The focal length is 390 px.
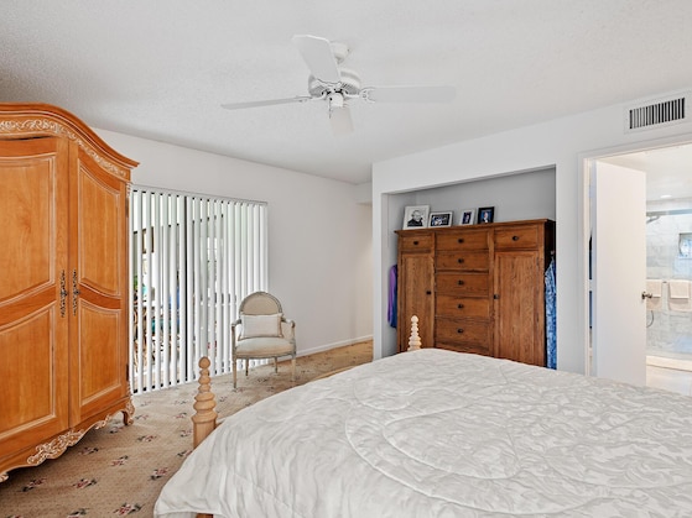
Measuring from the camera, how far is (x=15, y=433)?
210cm

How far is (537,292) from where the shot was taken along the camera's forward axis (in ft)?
11.9

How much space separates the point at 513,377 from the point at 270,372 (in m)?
3.13

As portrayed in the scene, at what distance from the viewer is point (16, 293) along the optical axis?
2.12 m

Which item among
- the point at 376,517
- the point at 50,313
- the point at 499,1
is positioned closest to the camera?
the point at 376,517

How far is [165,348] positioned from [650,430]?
3839 mm

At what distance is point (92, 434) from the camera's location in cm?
291

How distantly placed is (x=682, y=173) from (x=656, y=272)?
1.65 m

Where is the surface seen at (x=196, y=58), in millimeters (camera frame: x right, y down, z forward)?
(-895, -1196, 2326)

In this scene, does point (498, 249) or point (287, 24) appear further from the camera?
point (498, 249)

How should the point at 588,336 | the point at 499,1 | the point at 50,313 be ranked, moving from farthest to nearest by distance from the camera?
1. the point at 588,336
2. the point at 50,313
3. the point at 499,1

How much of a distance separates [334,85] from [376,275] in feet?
9.95

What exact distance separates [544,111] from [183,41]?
280 centimetres

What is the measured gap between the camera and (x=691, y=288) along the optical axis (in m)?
5.29

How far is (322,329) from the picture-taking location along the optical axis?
18.4ft

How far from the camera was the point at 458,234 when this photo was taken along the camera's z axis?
4.23 metres

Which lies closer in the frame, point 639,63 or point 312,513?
point 312,513

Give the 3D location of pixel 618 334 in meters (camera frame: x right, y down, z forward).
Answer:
(2.35, 0.65, 3.48)

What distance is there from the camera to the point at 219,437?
1463mm

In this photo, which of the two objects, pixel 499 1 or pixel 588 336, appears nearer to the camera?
pixel 499 1

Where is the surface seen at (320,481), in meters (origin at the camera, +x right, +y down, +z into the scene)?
(-0.07, 0.64, 1.12)

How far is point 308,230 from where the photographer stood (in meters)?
5.47

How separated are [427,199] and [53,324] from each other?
161 inches
